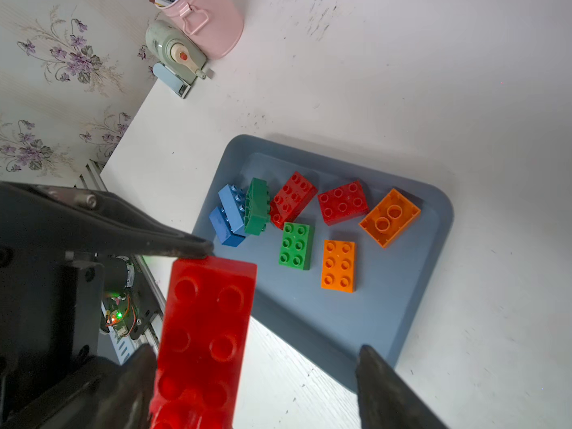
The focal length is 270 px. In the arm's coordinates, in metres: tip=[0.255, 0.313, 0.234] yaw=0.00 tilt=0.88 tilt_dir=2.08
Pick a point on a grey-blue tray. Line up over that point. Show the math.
Grey-blue tray: at (321, 324)
Spot straight below the gripper: (360, 313)
Gap right in the picture ≈ -0.042 m
Gap up in the picture ≈ -0.013 m
Picture right, in the arm's axes = (cos(yaw), sin(yaw)) = (cos(0.00), sin(0.00)) = (1.000, 0.000)
Picture up, in the arm's axes = (-sin(yaw), cos(yaw)) = (0.000, 1.000)
Move = gap right × picture right + gap up × picture up = -0.042 × (1.000, 0.000) + (-0.013) × (0.000, 1.000) = (-0.042, -0.013) m
Target = tip + move = (0.255, 0.313) + (-0.042, -0.013) = (0.213, 0.300) m
Length of the move = √((-0.042)² + (-0.013)²) = 0.044 m
Already lined up (within 0.02 m)? 0.044 ≥ 0.02, so no
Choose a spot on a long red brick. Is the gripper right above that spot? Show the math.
Long red brick: at (207, 341)
Spot straight below the gripper: (360, 313)
Gap right in the picture ≈ -0.020 m
Gap up in the picture ≈ 0.003 m
Picture right, in the arm's axes = (cos(yaw), sin(yaw)) = (cos(0.00), sin(0.00)) = (1.000, 0.000)
Picture up, in the arm's axes = (-sin(yaw), cos(yaw)) = (0.000, 1.000)
Move = gap right × picture right + gap up × picture up = -0.020 × (1.000, 0.000) + 0.003 × (0.000, 1.000) = (-0.020, 0.003) m
Target = tip + move = (0.255, 0.313) + (-0.020, 0.003) = (0.235, 0.316) m
Length of the move = √((-0.020)² + 0.003²) = 0.02022 m
Lined up (within 0.02 m)? 0.02022 ≥ 0.02, so no
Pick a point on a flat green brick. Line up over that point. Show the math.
Flat green brick: at (296, 245)
Spot straight below the gripper: (360, 313)
Gap right in the picture ≈ -0.061 m
Gap up in the picture ≈ 0.067 m
Picture right, in the arm's axes = (cos(yaw), sin(yaw)) = (cos(0.00), sin(0.00)) = (1.000, 0.000)
Picture up, in the arm's axes = (-sin(yaw), cos(yaw)) = (0.000, 1.000)
Move = gap right × picture right + gap up × picture up = -0.061 × (1.000, 0.000) + 0.067 × (0.000, 1.000) = (-0.061, 0.067) m
Target = tip + move = (0.255, 0.313) + (-0.061, 0.067) = (0.194, 0.380) m
Length of the move = √((-0.061)² + 0.067²) = 0.091 m
Already lined up (within 0.02 m)? 0.091 ≥ 0.02, so no
